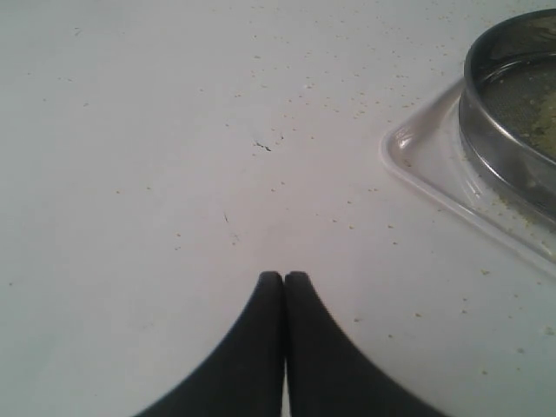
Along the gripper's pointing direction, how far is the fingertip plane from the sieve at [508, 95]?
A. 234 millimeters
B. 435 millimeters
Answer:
A
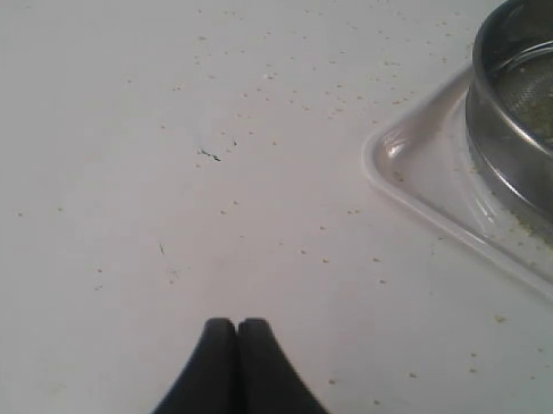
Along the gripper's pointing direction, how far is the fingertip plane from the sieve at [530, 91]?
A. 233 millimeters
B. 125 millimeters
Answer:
A
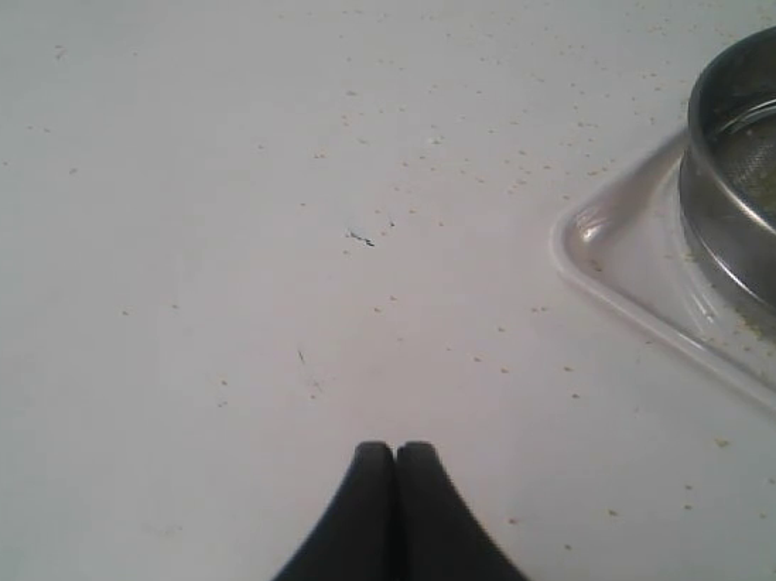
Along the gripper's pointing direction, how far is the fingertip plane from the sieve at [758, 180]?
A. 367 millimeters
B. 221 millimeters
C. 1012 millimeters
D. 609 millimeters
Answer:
B
